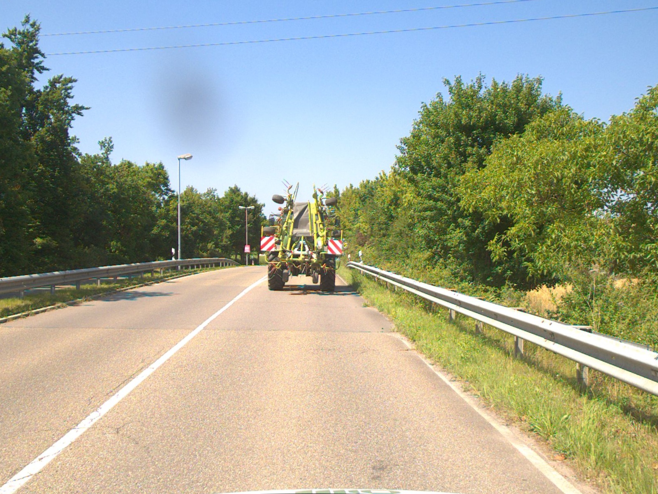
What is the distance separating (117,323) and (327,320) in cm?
422

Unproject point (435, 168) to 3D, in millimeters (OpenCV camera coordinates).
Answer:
(3386, -2390, 21283)

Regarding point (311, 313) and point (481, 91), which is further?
point (481, 91)

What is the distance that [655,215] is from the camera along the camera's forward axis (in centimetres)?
1288

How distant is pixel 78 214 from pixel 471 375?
2993 cm

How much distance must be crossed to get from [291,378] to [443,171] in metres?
12.0

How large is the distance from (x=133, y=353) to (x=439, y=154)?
536 inches

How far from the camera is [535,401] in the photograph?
5.90 meters

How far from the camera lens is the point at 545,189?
15.3 m

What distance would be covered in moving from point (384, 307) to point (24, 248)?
1701cm

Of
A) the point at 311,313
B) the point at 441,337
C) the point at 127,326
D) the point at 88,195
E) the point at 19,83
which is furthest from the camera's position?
the point at 88,195

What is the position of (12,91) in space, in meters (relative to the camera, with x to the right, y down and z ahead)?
(-10.24, -4.79, 21.20)

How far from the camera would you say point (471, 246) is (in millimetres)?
18498

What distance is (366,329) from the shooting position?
12357mm

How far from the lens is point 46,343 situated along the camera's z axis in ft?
33.3

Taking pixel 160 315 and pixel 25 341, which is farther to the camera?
pixel 160 315

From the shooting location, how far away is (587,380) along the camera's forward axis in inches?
268

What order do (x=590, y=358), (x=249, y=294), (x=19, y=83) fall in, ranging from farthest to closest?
(x=19, y=83) → (x=249, y=294) → (x=590, y=358)

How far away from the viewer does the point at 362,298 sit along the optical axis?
2024cm

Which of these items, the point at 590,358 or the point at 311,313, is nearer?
the point at 590,358

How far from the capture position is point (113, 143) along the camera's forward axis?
39533 millimetres

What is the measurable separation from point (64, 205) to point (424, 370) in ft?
90.9

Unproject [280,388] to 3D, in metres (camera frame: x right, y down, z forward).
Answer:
(-0.52, 1.46, 7.17)
